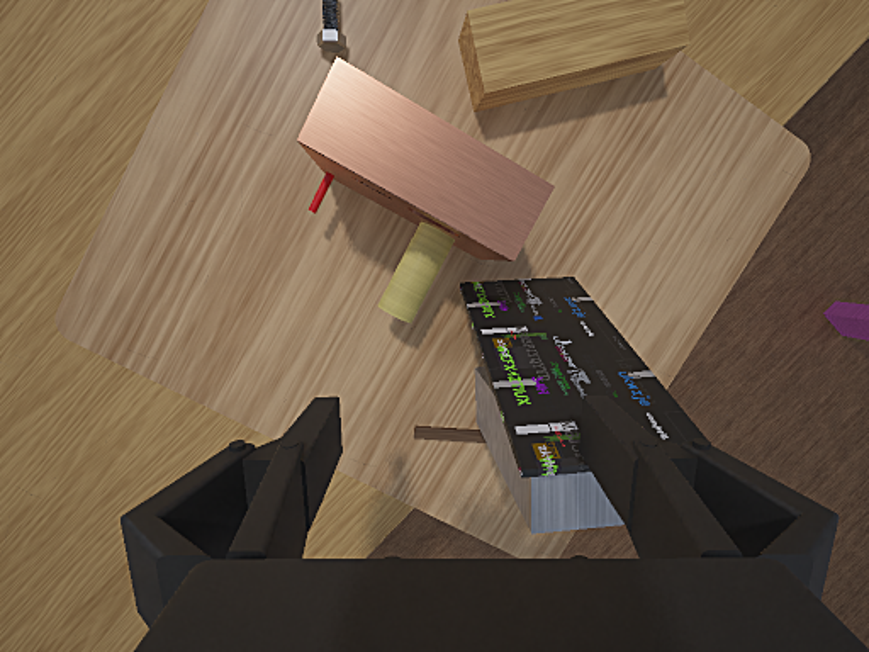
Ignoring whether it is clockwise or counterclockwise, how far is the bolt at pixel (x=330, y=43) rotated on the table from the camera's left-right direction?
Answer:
90 degrees
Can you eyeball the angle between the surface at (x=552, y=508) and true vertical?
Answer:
90 degrees
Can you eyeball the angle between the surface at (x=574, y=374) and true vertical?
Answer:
23 degrees
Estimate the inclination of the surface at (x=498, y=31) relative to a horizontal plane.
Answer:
0 degrees
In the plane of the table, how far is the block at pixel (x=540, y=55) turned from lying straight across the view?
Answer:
14 degrees
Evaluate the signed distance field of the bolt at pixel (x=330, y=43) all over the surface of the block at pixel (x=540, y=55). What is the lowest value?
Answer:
7 centimetres
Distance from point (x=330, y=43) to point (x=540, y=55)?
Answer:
13 centimetres
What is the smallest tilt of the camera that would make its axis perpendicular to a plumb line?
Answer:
80 degrees
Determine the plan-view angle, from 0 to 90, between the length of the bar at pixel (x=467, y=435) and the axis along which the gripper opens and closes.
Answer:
6 degrees
